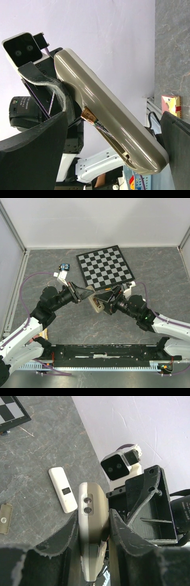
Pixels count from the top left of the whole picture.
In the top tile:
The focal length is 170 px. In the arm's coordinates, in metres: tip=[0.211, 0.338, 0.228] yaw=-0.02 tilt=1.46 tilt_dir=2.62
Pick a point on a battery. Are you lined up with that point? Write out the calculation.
Battery: pixel (90, 117)
Going straight down, the gripper lands at: (114, 114)
Offset right in the image ~ 0.003 m
Offset up in the image ~ 0.000 m
Image right, in the arm's axes = (cos(yaw), sin(yaw)) = (cos(-0.02), sin(-0.02)) = (1.000, -0.020)
Image up, in the arm's axes = (-sin(yaw), cos(yaw)) = (0.020, 1.000)
Move = offset right * image right + offset up * image up = 0.003 * (1.000, -0.020) + 0.000 * (0.020, 1.000) = (0.003, 0.000) m
New position = tip + move = (0.211, 0.338) + (0.003, 0.000) = (0.214, 0.338) m
Length of the move = sqrt(0.003**2 + 0.000**2) = 0.003 m
Lined up (within 0.02 m)? 0.003 < 0.02, so yes
